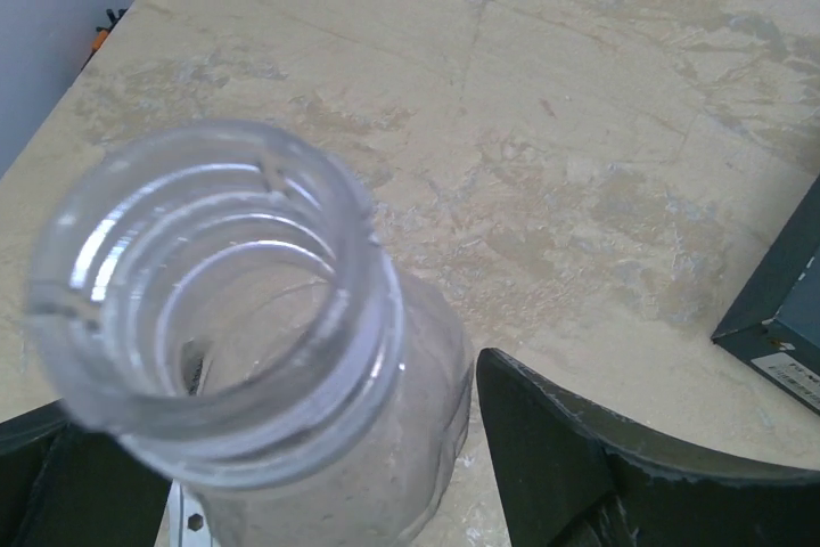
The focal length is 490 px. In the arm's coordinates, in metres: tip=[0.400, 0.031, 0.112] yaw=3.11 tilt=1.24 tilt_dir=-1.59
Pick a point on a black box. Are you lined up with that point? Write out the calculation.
Black box: at (778, 325)
Spot straight below the gripper: (350, 404)
Gap right in the image ≈ 0.178 m
Gap up in the image ≈ 0.026 m
Image right, in the arm's axes = (cos(yaw), sin(yaw)) = (cos(3.11), sin(3.11)) = (-1.000, 0.032)
Image up, in the arm's axes = (-sin(yaw), cos(yaw)) = (-0.032, -1.000)
Move = gap right · image right + gap up · image up = 0.178 · (-1.000, 0.032) + 0.026 · (-0.032, -1.000) = (-0.179, -0.020) m
New position = tip + move = (0.400, 0.031) + (-0.179, -0.020) = (0.221, 0.011) m
Distance to move = √((-0.179)² + (-0.020)²) = 0.180 m
Lined up (within 0.02 m)? 0.180 ≥ 0.02, so no
